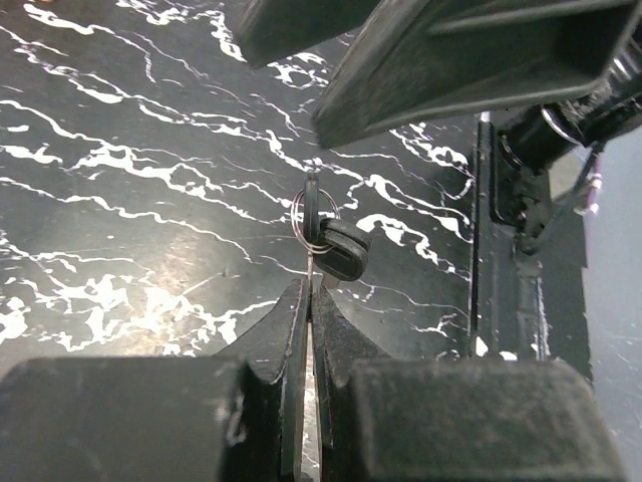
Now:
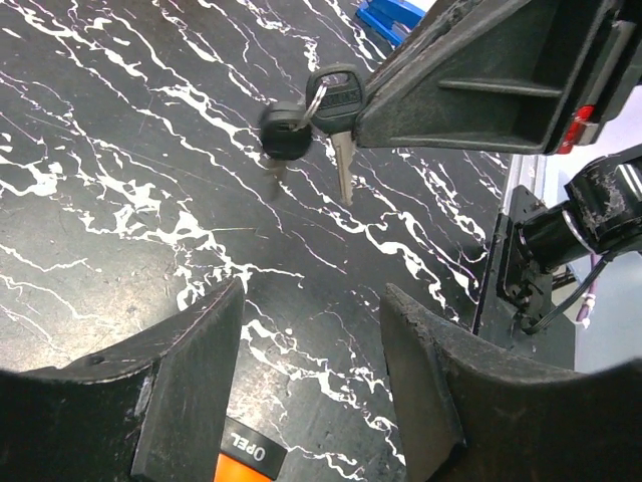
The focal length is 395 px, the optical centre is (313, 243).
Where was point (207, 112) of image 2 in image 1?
[134, 167]
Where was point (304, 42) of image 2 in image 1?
[208, 19]
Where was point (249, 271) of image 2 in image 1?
[232, 318]
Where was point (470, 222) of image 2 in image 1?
[447, 151]
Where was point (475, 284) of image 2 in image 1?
[466, 221]
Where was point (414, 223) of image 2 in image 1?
[386, 183]
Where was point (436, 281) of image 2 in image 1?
[423, 238]
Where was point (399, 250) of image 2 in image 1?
[376, 223]
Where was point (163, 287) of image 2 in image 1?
hidden
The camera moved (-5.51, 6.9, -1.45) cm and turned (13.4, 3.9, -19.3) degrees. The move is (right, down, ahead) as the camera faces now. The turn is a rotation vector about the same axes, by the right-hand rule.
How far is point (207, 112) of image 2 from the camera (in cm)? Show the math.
In image 1: (134, 167)
Lens distortion: small
With the camera's turn undone = (134, 167) rotated by (-13.4, -3.9, 19.3) degrees = (128, 199)
Parallax in y = 199 - 112 = 87 px
Pixels from centre = 199 - 243 = -44 px
Depth = (focal length * move down - pixels from centre * move ahead) / parallax = (395 * 6.9 - (-44) * (-1.45)) / 87 = (2725.5 - 63.8) / 87 = 2661.7 / 87 = 30.6 cm
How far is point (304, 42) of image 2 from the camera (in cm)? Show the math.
In image 1: (208, 19)
Lens distortion: small
With the camera's turn undone = (208, 19) rotated by (-13.4, -3.9, 19.3) degrees = (250, 102)
Parallax in y = 102 - 42 = 60 px
Pixels from centre = 102 - 243 = -141 px
Depth = (focal length * move down - pixels from centre * move ahead) / parallax = (395 * 6.9 - (-141) * (-1.45)) / 60 = (2725.5 - 204.45) / 60 = 2521.05 / 60 = 42.0 cm
